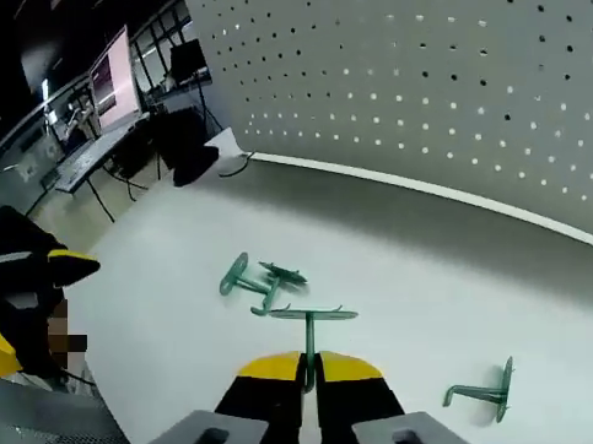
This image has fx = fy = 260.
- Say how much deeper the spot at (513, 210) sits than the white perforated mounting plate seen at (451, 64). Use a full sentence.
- The offset in depth of the spot at (513, 210) relative to the white perforated mounting plate seen at (451, 64) is 4.7 centimeters.
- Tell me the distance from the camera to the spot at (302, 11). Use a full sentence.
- The distance between the lens and the spot at (302, 11) is 19.2 centimeters.
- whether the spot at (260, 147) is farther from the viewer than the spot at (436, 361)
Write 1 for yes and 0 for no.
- 1
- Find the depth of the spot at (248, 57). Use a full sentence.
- From the viewpoint of this photo, the spot at (248, 57) is 26.9 centimeters away.
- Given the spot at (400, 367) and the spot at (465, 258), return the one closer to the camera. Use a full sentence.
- Of the spot at (400, 367) and the spot at (465, 258), the shallower in depth is the spot at (400, 367).
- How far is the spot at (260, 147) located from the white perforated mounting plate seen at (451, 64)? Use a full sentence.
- The direct distance between the spot at (260, 147) and the white perforated mounting plate seen at (451, 64) works out to 28.9 centimeters.
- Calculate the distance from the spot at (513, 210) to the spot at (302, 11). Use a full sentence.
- Going straight from the spot at (513, 210) to the spot at (302, 11) covers 29.5 centimeters.
